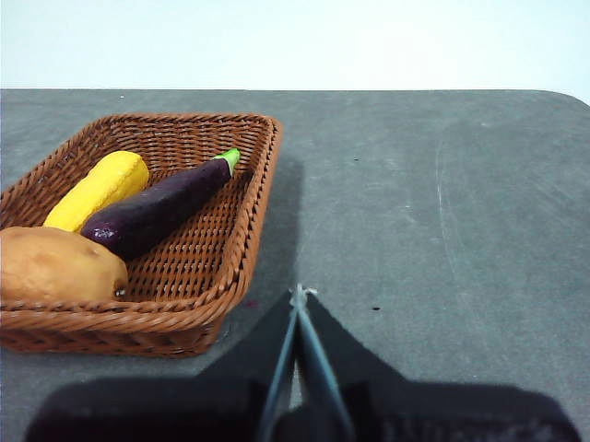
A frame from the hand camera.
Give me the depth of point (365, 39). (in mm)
671 mm.
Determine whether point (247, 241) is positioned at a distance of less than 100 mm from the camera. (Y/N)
N.
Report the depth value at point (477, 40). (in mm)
665 mm.
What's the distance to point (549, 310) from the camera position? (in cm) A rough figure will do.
29 cm.
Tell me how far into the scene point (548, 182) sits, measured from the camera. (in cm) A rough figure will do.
44 cm.
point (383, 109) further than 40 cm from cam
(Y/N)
Y.
